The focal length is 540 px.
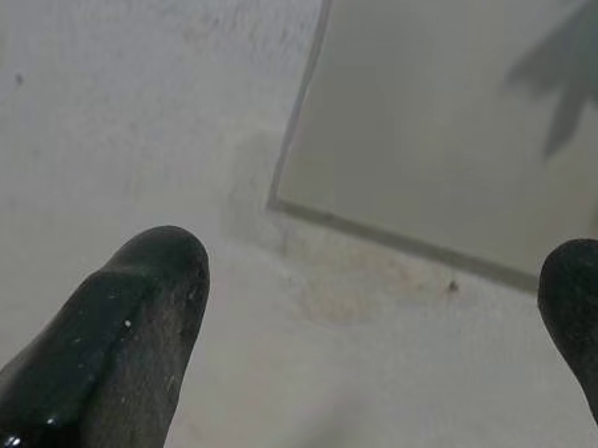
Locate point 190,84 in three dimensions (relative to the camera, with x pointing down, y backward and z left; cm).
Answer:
(-5.7, -22.3, 4.4)

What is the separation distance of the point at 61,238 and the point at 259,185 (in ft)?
0.325

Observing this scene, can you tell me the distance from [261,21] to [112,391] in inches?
6.94

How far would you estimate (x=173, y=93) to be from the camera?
0.226m

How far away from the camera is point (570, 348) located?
9.0 cm

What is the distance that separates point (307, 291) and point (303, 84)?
94 millimetres

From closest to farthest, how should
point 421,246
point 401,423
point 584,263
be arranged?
point 584,263 → point 421,246 → point 401,423

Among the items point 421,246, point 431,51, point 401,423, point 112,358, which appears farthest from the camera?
point 401,423

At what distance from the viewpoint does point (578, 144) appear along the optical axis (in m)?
0.206

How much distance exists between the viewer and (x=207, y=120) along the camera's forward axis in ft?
0.747

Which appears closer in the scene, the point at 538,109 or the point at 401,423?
the point at 538,109

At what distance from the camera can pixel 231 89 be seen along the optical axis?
0.726 feet

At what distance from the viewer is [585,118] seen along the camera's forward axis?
0.662 feet

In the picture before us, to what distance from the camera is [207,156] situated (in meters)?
0.233

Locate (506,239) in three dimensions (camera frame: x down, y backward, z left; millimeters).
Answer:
(7, -225, -89)

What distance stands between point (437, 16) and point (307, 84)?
2.21 inches

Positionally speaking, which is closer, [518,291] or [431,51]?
[431,51]

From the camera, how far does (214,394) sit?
0.279 m

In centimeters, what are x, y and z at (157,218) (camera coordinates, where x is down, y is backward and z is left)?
(-0.2, -24.8, 6.3)

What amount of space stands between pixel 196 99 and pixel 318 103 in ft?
0.167

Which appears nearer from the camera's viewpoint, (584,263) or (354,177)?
(584,263)

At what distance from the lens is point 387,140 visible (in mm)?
218
